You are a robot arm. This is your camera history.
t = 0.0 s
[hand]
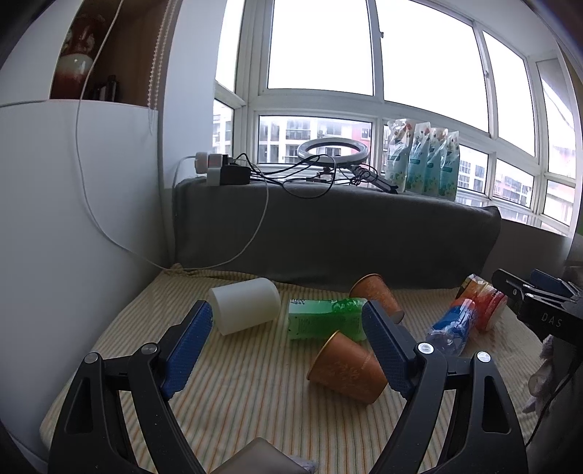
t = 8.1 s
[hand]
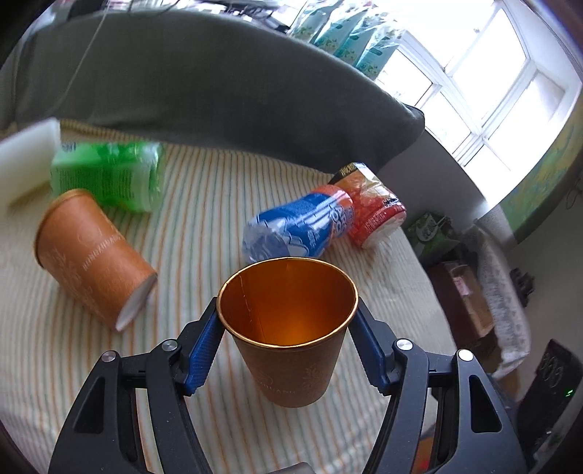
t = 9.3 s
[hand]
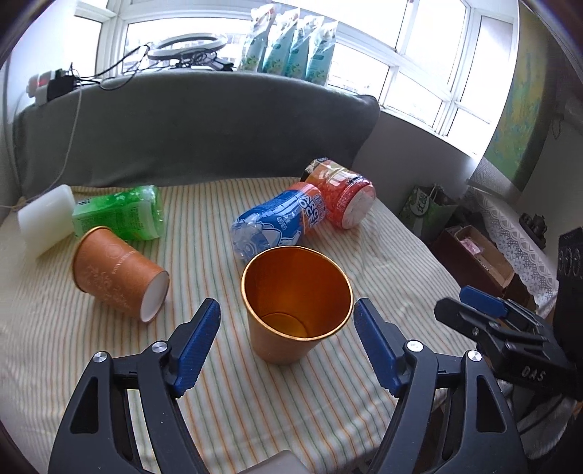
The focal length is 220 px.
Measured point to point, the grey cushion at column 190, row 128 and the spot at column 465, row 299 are 469 mm apart.
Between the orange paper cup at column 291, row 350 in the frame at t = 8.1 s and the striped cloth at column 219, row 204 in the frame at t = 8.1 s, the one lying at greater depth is the striped cloth.
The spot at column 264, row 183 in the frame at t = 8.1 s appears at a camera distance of 296 mm.
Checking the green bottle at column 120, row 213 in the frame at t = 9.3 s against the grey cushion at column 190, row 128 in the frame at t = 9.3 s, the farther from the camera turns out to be the grey cushion.
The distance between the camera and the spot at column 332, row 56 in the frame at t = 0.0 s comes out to 912 mm.
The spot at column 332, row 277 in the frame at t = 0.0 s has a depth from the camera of 478 mm.
